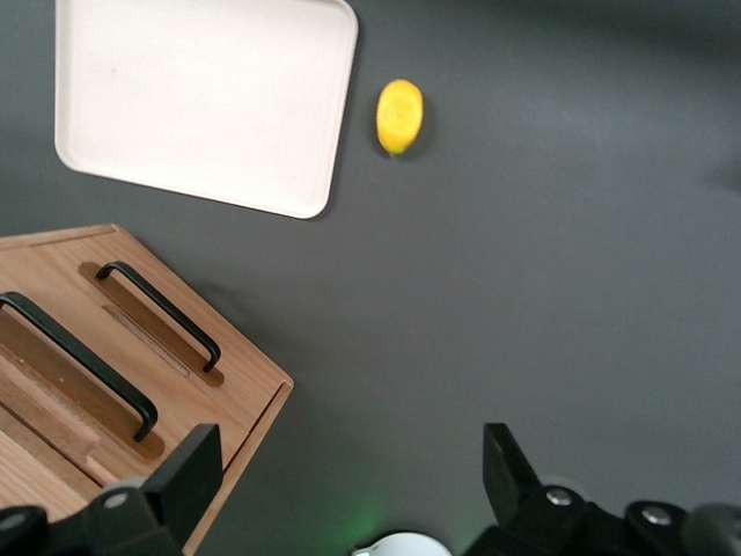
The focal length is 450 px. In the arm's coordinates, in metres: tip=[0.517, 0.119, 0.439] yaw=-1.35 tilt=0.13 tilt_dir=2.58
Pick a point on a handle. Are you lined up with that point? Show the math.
Handle: at (16, 300)
Where the gripper would land: (400, 243)
Error right in the image ≈ -0.304 m
Error up in the image ≈ -0.003 m
Image right, in the arm's axes = (cos(yaw), sin(yaw)) = (cos(-1.35), sin(-1.35)) = (0.219, -0.976)
Image up, in the arm's axes = (-sin(yaw), cos(yaw)) = (0.976, 0.219)
Move = error right × image right + error up × image up = -0.304 × (0.219, -0.976) + (-0.003) × (0.976, 0.219) = (-0.070, 0.296) m
Goal = tip + move = (0.517, 0.119) + (-0.070, 0.296) = (0.447, 0.415) m
Distance to move = √((-0.070)² + 0.296²) = 0.304 m
Lined up (within 0.02 m)? 0.304 ≥ 0.02, so no
